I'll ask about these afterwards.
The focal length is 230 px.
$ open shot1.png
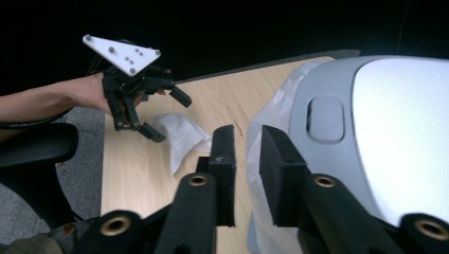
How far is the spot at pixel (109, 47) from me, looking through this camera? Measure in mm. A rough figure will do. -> Approximately 295 millimeters
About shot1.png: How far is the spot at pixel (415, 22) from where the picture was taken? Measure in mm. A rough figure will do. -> Approximately 1241 millimeters
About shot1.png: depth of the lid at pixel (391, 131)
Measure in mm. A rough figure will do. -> Approximately 135 millimeters
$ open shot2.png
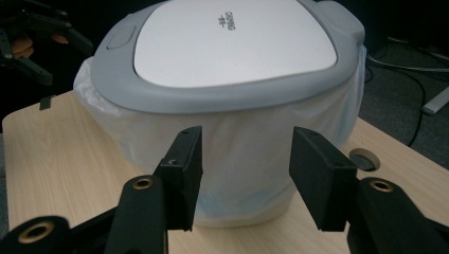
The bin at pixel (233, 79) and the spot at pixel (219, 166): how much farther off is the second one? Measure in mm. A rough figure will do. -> Approximately 39 millimeters
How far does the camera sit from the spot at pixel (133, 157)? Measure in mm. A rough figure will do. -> Approximately 201 millimeters
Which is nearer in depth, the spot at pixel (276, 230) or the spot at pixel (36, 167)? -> The spot at pixel (276, 230)
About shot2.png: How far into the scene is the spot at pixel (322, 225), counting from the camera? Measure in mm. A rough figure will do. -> Approximately 75 millimeters
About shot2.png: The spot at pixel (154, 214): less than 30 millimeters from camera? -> No
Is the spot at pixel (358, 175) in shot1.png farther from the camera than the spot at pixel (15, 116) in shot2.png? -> No
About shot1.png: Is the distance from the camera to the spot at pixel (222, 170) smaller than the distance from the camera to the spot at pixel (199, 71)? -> Yes
